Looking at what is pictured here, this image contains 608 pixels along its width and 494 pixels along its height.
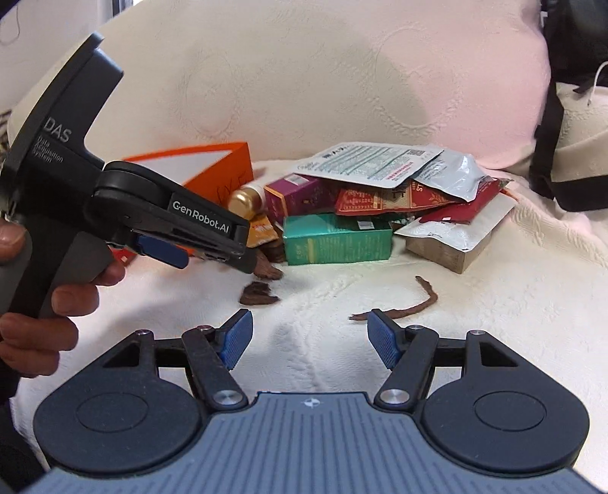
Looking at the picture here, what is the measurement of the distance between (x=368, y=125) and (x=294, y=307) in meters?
0.34

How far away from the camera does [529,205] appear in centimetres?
25.8

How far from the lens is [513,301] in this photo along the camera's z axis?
192 mm

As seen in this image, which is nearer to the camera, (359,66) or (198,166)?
(359,66)

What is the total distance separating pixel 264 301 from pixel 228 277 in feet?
0.20

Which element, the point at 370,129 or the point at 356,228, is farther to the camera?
the point at 370,129

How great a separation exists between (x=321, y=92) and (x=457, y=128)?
0.23 meters

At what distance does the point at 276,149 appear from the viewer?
20.20 inches

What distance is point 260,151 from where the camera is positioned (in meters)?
0.52

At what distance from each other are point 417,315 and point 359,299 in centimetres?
5.1

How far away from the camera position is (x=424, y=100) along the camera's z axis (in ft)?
1.26

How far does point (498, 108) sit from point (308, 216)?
37.1 centimetres

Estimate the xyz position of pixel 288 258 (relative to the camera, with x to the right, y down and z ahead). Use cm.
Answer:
(-1.5, 0.3, 29.0)

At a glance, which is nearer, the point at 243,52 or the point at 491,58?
the point at 491,58

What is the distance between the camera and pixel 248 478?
0.04m

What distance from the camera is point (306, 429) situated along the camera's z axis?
50 mm

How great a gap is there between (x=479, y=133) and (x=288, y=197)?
340 millimetres

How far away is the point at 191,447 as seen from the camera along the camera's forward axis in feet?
0.14

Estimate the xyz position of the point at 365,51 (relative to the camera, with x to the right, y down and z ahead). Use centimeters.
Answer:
(9.9, -32.6, 37.5)

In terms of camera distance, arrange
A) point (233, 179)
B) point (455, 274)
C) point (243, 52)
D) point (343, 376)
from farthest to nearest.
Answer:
point (243, 52) > point (233, 179) > point (455, 274) > point (343, 376)

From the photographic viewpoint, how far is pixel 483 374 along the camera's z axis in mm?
61

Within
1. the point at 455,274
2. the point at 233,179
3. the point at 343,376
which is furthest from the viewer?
the point at 233,179

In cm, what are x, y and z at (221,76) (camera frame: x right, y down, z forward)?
(-15.7, -34.1, 46.6)
